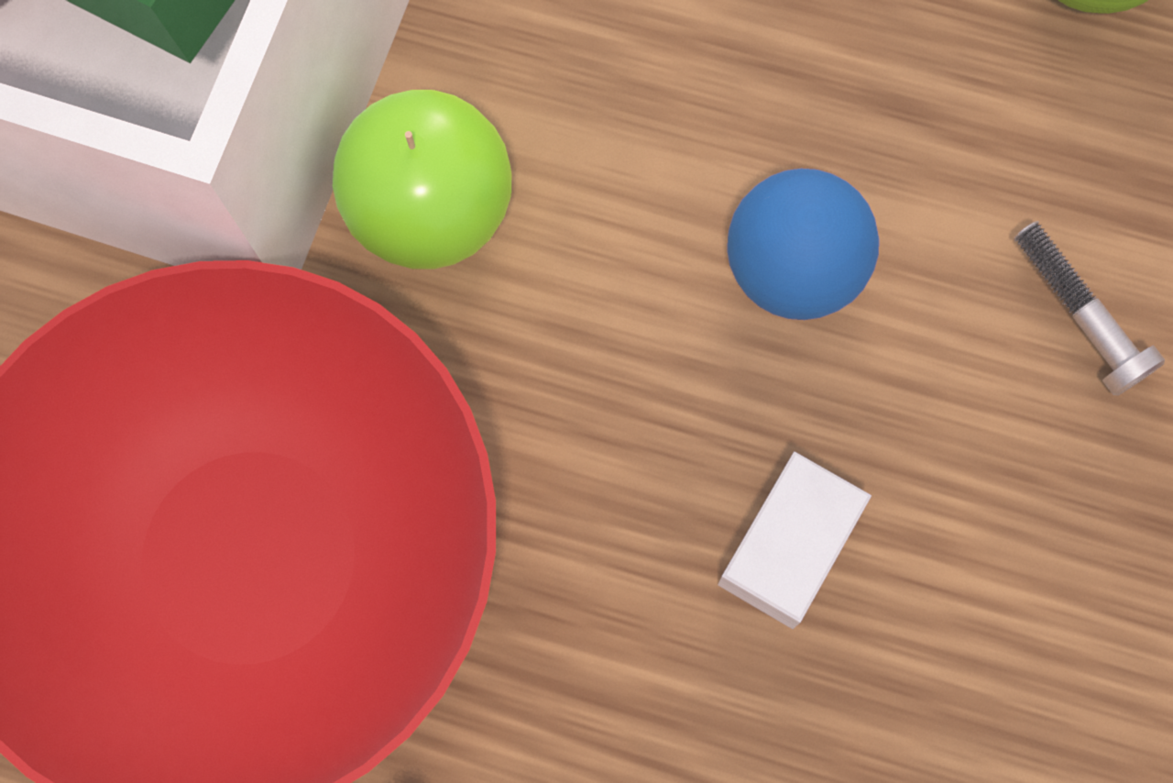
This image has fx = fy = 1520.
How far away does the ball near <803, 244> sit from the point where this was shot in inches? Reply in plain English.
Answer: The range from the camera to the ball near <803, 244> is 21.4 inches.
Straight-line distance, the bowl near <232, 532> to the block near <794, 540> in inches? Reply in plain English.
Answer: A string stretched from the bowl near <232, 532> to the block near <794, 540> would measure 8.3 inches.
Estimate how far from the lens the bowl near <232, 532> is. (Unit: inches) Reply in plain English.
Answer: The depth of the bowl near <232, 532> is 22.5 inches.
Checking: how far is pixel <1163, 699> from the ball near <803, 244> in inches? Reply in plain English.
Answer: The Euclidean distance from pixel <1163, 699> to the ball near <803, 244> measures 8.4 inches.
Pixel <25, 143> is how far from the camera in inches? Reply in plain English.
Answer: The range from the camera to pixel <25, 143> is 20.0 inches.
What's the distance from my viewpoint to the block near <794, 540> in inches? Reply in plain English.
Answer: In camera coordinates, the block near <794, 540> has a depth of 21.5 inches.
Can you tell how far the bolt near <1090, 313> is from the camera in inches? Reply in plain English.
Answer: The bolt near <1090, 313> sits 22.6 inches from the camera.
